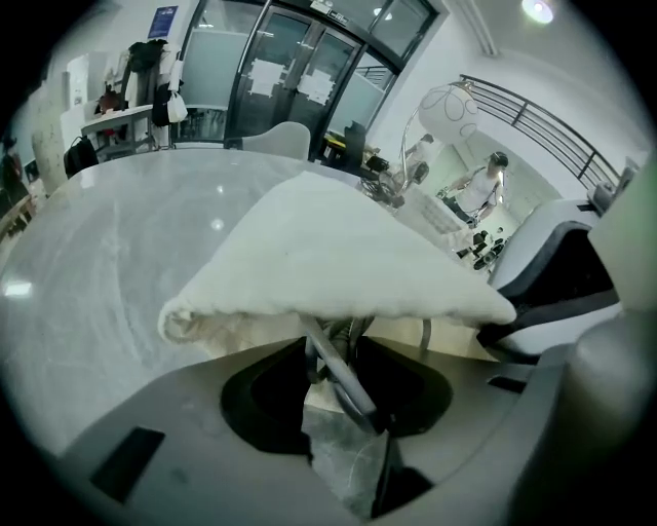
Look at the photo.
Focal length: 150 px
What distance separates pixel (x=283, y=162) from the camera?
around 14.4 inches
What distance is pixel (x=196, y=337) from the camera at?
around 3.5 inches
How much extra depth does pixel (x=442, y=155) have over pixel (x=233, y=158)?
around 121.0 inches
